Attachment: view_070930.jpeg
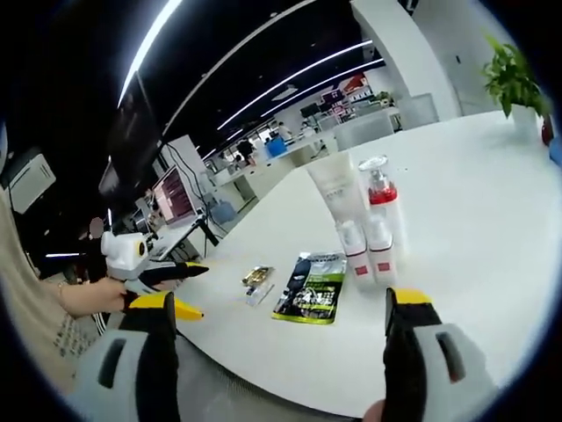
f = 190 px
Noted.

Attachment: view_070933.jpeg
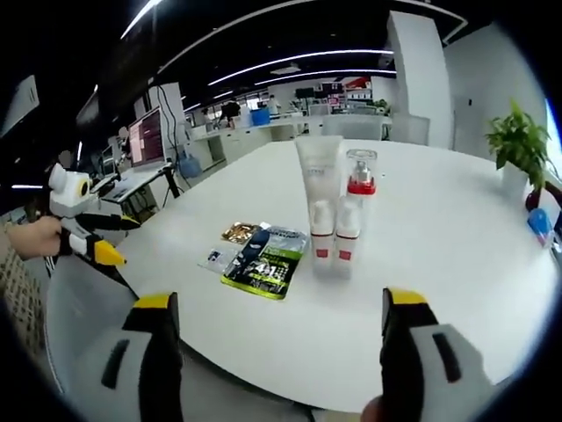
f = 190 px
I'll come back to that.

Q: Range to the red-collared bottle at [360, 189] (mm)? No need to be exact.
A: 209mm
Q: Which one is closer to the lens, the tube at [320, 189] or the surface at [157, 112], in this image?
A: The tube at [320, 189]
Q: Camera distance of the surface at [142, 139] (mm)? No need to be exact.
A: 602mm
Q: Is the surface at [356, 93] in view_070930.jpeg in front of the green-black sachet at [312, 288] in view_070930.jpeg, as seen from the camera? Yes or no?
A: No
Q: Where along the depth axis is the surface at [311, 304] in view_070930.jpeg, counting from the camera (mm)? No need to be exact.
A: 262mm
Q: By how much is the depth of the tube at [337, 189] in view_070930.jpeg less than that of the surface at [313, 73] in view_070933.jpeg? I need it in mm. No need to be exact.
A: 4249mm
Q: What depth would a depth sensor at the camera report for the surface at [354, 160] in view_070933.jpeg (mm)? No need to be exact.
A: 207mm
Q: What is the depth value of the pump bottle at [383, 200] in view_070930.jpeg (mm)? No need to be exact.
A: 195mm
